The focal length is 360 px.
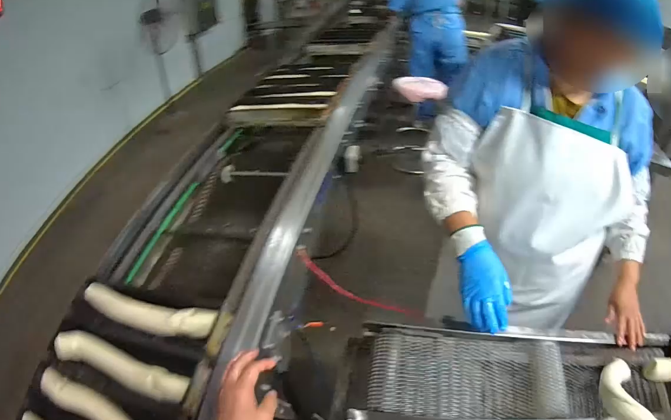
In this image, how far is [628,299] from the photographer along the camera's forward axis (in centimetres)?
58.2

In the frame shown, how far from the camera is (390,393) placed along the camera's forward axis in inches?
21.48

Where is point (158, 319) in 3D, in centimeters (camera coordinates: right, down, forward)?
(-33.7, 18.8, 59.7)

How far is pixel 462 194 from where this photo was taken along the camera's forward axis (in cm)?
64.8

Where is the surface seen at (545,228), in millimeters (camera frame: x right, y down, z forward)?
(390, 23, 596)

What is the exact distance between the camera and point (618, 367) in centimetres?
47.9

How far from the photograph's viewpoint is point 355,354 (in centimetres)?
74.1

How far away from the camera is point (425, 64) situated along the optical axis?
228.8 cm

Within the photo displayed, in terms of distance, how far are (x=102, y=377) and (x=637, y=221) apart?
1.117 metres

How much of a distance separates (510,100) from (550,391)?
1.758ft

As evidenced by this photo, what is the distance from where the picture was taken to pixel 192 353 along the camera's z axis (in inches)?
20.70

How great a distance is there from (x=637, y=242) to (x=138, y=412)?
103.4 centimetres

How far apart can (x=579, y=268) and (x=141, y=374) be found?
2.953 feet

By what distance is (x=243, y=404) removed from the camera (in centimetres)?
40.9

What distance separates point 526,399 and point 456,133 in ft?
1.663

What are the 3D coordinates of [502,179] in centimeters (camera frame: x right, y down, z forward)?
(30.6, -6.5, 62.1)

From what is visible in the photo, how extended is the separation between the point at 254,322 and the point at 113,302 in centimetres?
32.8

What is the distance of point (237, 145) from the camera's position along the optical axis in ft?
4.183
